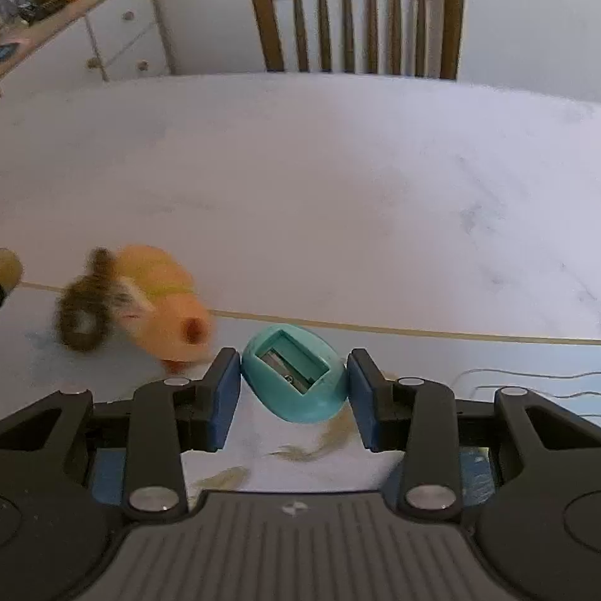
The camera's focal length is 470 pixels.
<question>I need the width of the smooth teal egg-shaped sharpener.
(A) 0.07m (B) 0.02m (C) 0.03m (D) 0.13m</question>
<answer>(C) 0.03m</answer>
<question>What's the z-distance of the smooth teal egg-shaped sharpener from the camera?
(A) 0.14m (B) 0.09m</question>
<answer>(A) 0.14m</answer>
